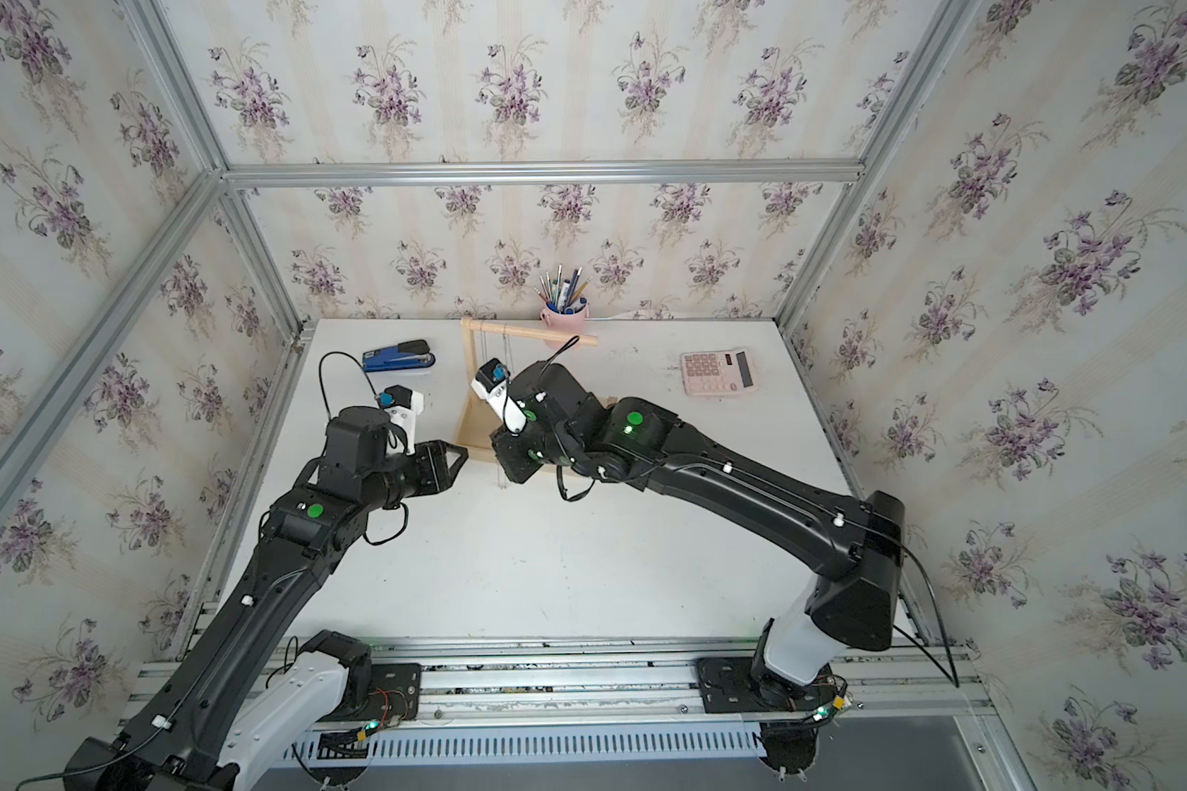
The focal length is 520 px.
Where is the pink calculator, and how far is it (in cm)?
(706, 374), 111.6 cm
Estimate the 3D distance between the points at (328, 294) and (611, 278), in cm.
65.7
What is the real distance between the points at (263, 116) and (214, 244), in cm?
25.5
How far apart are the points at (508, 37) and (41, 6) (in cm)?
60.0
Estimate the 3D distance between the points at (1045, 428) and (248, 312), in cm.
134.5
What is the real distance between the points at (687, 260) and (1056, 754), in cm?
94.9
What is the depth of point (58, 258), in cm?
64.8
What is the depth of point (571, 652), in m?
0.80
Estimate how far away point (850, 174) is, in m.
0.97
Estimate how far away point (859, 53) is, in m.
0.84
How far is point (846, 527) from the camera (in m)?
0.43
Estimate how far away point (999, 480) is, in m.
0.74
